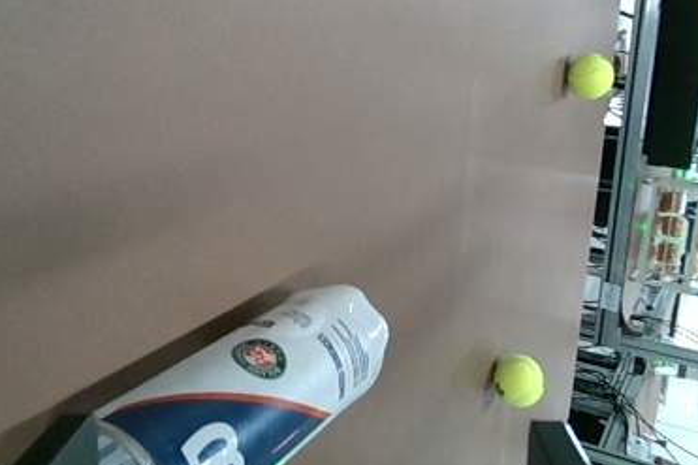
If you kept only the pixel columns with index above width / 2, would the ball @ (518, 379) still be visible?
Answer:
yes
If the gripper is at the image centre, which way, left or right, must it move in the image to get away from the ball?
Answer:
left
